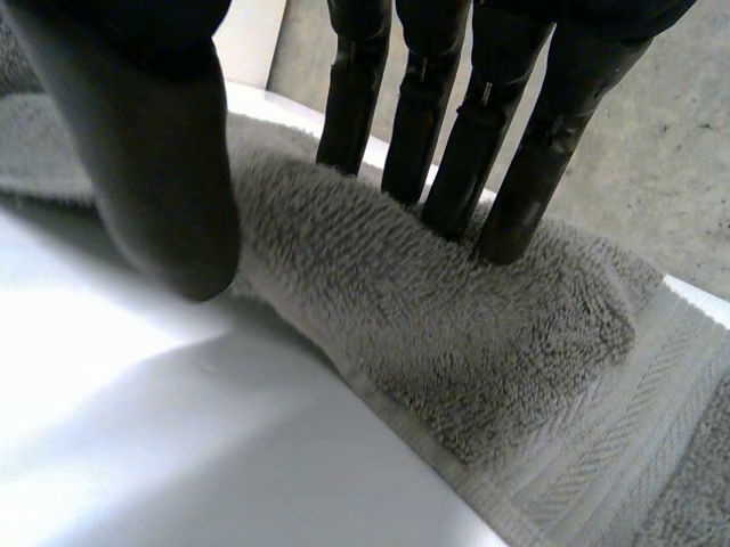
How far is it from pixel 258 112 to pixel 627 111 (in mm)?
501

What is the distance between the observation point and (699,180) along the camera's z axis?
520 millimetres

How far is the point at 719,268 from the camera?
20.52 inches

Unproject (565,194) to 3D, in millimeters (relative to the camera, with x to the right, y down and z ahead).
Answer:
(277, -102, 608)

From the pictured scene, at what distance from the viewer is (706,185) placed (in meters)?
0.517

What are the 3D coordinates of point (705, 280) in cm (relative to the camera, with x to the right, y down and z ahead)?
(41.0, 1.3, 53.0)

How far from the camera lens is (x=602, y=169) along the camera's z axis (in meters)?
0.577

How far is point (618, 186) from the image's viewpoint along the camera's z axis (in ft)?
1.867

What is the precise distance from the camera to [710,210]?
51.8 cm

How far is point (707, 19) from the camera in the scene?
49.7 centimetres

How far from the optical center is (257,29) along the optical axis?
80.8 cm

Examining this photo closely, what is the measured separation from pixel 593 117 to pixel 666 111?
7.9 centimetres

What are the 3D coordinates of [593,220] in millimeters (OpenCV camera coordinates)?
(308, -65, 592)

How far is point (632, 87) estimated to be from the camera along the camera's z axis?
1.789ft

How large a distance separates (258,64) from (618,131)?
62.9cm
